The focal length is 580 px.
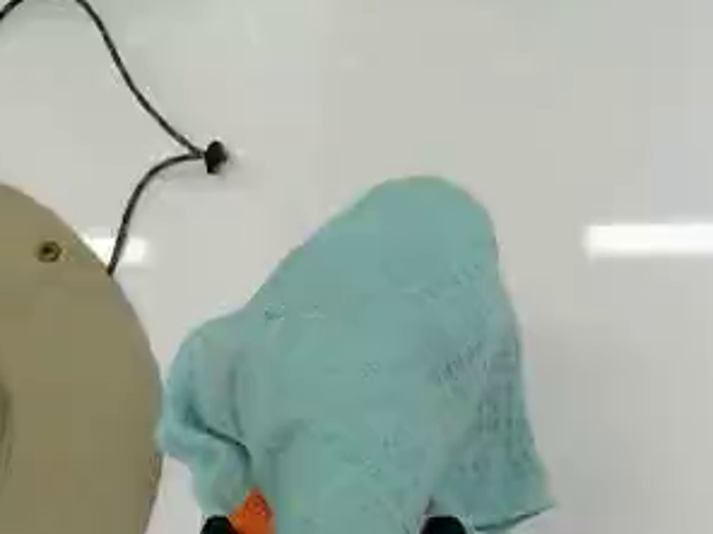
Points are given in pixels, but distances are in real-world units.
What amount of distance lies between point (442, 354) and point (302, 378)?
32mm

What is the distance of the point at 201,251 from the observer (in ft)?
1.074

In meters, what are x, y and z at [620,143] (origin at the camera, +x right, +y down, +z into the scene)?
(0.139, -0.062, 0.336)

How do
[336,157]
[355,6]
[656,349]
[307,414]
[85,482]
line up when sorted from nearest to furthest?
[307,414]
[85,482]
[656,349]
[336,157]
[355,6]

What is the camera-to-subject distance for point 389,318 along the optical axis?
0.125 meters

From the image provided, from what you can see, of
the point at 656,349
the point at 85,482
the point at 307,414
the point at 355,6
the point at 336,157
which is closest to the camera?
the point at 307,414

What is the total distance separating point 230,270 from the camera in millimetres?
322

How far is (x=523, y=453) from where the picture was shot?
15.6 cm

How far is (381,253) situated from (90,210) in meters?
0.263

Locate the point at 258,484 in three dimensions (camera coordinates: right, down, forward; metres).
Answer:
(-0.021, 0.045, 0.114)

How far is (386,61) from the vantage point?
36.4 cm

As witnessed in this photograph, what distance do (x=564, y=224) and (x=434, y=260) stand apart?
20.5 cm

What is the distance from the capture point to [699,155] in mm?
331

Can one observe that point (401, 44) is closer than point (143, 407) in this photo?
No

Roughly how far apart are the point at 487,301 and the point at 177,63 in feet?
0.986

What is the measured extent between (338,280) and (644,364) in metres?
0.221

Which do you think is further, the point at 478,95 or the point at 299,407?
the point at 478,95

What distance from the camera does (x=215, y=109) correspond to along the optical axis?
0.361 m

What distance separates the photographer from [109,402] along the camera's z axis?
0.287 m

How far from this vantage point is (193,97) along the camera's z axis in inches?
14.35

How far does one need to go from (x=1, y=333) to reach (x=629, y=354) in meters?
0.332

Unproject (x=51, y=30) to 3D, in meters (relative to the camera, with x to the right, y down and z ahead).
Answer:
(-0.191, -0.144, 0.390)
